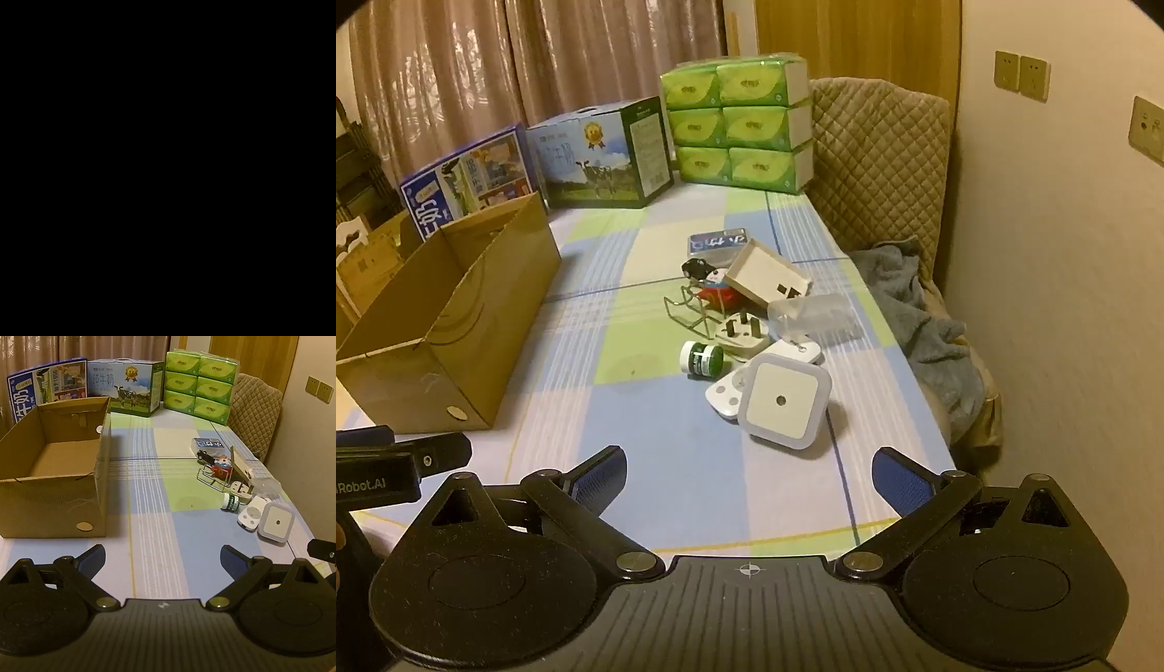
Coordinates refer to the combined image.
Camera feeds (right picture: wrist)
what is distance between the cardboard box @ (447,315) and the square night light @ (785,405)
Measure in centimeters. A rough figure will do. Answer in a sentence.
Measured in 3D, the distance from the cardboard box @ (447,315) to the square night light @ (785,405) is 32 centimeters.
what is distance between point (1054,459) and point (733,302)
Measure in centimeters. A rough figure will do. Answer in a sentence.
Measured in 3D, the distance from point (1054,459) to point (733,302) is 77 centimeters.
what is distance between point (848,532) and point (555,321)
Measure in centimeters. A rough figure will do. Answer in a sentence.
Measured in 3D, the distance from point (848,532) to point (555,321) is 42 centimeters.
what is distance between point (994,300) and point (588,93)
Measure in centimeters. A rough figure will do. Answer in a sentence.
Measured in 3D, the distance from point (994,300) to point (588,93) is 169 centimeters.
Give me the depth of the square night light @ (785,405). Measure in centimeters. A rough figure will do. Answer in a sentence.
The z-distance from the camera to the square night light @ (785,405) is 29 centimeters.
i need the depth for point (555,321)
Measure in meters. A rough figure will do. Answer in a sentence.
In this image, the depth of point (555,321) is roughly 0.46 meters.
